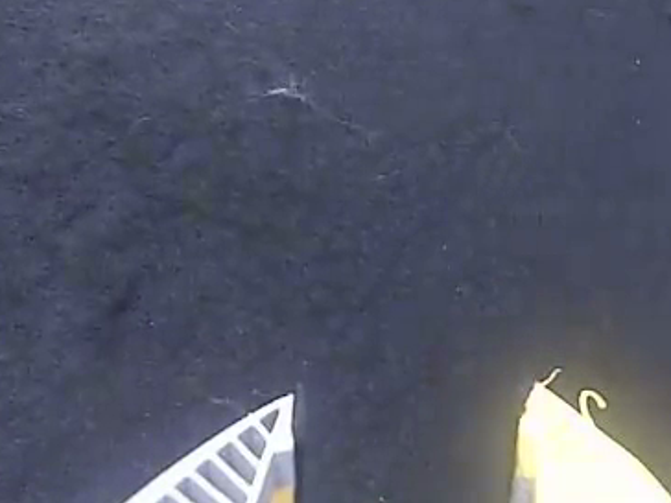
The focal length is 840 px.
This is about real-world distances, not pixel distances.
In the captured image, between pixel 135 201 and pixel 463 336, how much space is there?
0.106 m

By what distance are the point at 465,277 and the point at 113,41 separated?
0.139m

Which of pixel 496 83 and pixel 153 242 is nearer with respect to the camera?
pixel 153 242

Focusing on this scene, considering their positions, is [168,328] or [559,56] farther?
[559,56]

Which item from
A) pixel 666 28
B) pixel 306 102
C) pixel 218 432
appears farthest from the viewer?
pixel 666 28

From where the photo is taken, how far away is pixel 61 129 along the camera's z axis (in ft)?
0.856

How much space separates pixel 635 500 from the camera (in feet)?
0.352

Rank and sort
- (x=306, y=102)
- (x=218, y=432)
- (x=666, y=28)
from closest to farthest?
(x=218, y=432) < (x=306, y=102) < (x=666, y=28)

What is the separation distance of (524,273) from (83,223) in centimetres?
13.9

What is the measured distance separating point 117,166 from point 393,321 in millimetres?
95

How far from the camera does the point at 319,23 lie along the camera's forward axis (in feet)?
1.048

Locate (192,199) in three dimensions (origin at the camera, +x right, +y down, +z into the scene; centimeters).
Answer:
(-4.3, -1.5, 25.8)

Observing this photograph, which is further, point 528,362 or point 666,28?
point 666,28

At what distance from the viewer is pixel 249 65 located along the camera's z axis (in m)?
0.298

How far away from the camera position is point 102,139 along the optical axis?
26.2 centimetres

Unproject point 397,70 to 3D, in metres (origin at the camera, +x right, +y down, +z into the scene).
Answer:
(0.023, -0.067, 0.316)

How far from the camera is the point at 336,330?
0.800 feet

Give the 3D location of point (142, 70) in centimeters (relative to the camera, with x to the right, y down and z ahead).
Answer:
(-6.2, -5.9, 28.3)

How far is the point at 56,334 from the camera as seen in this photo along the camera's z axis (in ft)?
0.728

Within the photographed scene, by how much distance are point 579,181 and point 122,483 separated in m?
0.195

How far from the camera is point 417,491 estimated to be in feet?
0.726

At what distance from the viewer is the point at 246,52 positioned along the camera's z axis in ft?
0.985

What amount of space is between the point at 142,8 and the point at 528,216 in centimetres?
15.1
